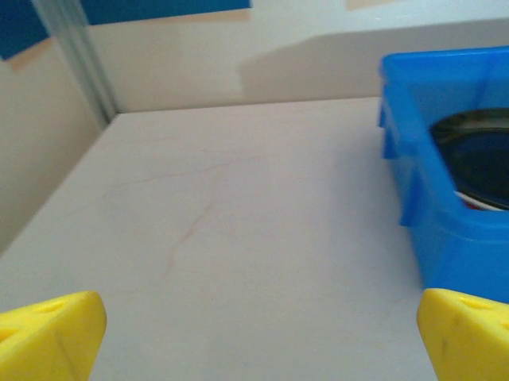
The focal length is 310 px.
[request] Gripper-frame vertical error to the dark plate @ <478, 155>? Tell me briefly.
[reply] Move 2.2 cm down.
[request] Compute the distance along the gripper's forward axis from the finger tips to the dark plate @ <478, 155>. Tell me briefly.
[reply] About 20.0 cm along the axis.
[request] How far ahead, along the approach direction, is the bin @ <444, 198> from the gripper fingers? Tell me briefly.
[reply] 8.2 cm from the fingertips.
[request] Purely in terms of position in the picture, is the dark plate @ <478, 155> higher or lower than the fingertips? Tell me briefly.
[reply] In the picture, the dark plate @ <478, 155> appears higher than the fingertips.
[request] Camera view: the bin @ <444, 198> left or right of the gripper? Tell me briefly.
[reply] Right, no doubt.
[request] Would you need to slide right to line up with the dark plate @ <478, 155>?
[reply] Yes.
